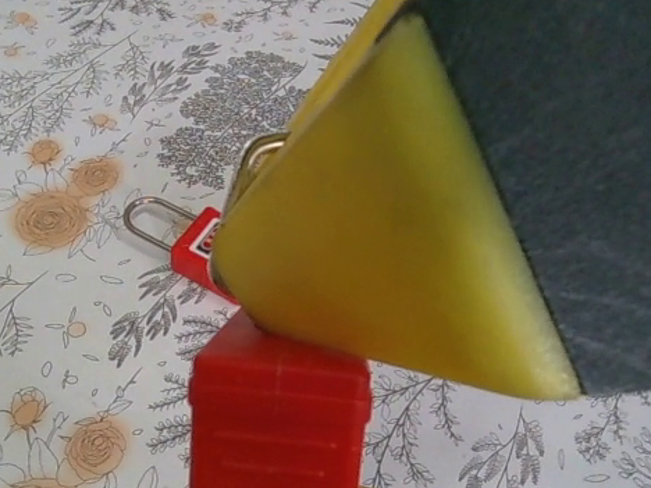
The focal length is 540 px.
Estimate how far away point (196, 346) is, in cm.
28.4
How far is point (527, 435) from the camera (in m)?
0.277
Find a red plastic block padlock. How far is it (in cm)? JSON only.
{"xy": [191, 250], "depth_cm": 29.0}
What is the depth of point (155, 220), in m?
0.324
